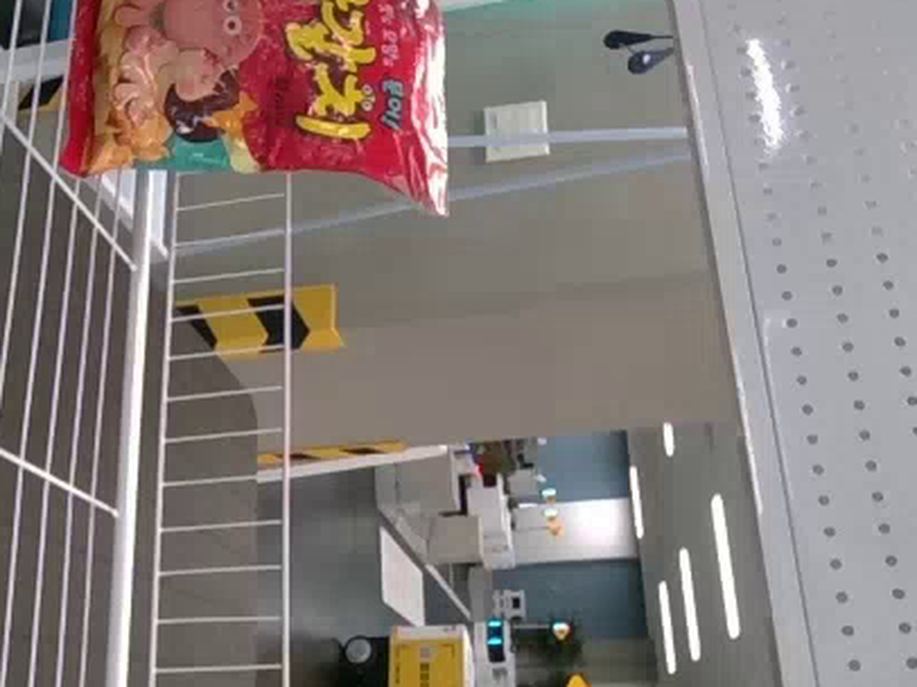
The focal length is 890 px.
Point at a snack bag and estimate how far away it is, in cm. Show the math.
Location: (226, 55)
Edges: (73, 47), (440, 79)
Size in pixels = √((440 − 73)² + (79 − 47)²) = 368 px
Real size ≈ 21.5 cm
Depth = focal length × real size ÷ size in pixels = 890 × 21.5 ÷ 368 = 52.0 cm
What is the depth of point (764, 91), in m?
0.507
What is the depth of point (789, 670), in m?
0.421
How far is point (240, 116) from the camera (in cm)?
51.0
